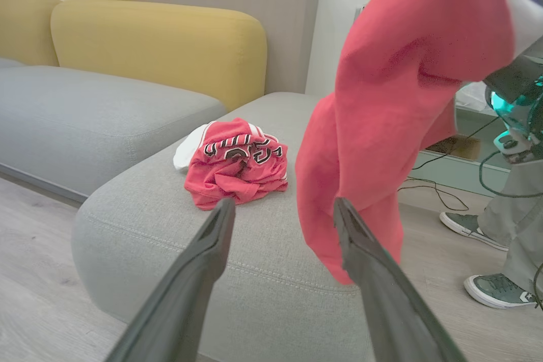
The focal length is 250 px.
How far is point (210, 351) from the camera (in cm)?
42.6
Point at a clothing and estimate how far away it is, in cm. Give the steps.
Position in the image: (239, 162)
Endpoints: (186, 175), (285, 145)
Size in pixels = sqrt((285 - 186)^2 + (175 - 145)^2) = 103 px
Actual size ≈ 17.0 cm
Distance = focal length * actual size / size in pixels = 250 * 17.0 / 103 = 41.3 cm
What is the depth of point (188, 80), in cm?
116.3
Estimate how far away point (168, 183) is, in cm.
46.4
